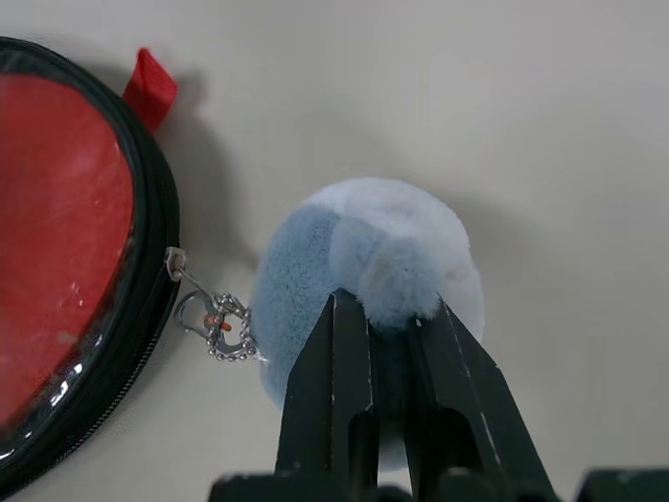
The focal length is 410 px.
What's the distance between point column 85, row 383 and point column 95, row 154? Use cm. -> 9.0
Please compare point column 416, row 322 and point column 85, row 383 and say which is nearer to the camera. -> point column 416, row 322
How much distance separates the camera from point column 128, row 83? Use cm. -> 18.8
Calculate the distance from point column 278, row 253 to point column 405, row 149. Use cm. -> 9.6
